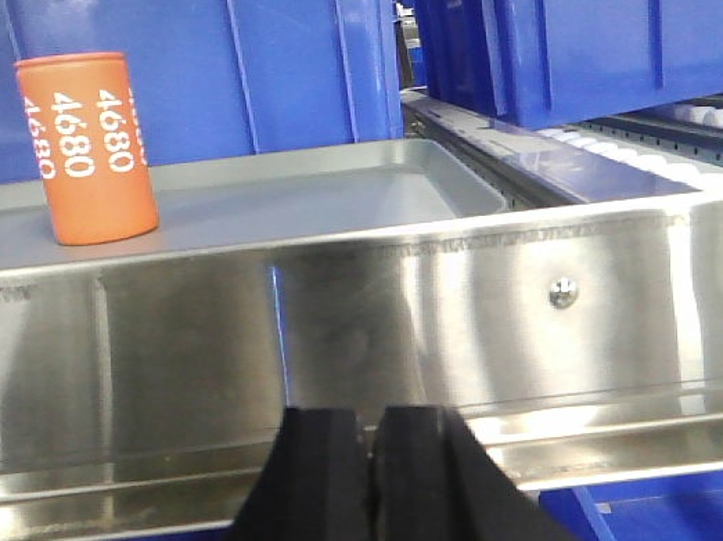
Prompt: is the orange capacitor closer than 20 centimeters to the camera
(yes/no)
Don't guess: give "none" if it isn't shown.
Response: No.

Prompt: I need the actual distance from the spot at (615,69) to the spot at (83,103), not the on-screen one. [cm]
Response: The spot at (615,69) and the spot at (83,103) are 46.7 centimeters apart.

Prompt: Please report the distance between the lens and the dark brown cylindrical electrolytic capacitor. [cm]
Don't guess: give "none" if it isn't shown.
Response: none

